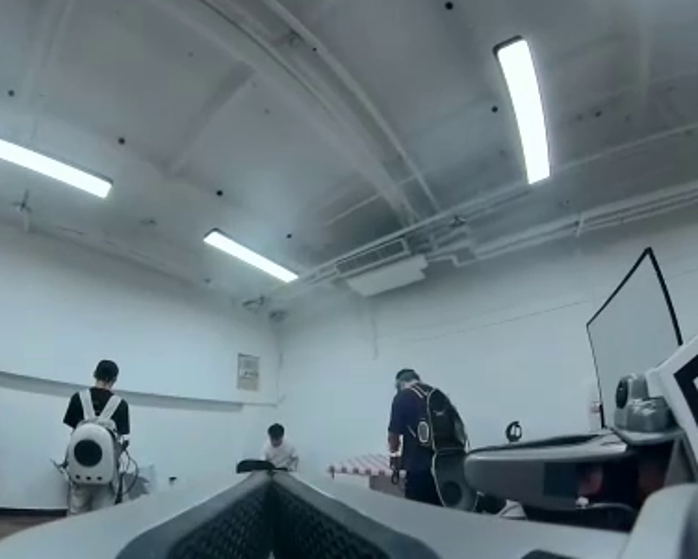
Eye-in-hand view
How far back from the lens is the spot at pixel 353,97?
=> 8.1 feet
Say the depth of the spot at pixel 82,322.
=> 7.9 feet
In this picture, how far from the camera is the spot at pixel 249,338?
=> 15.2 feet
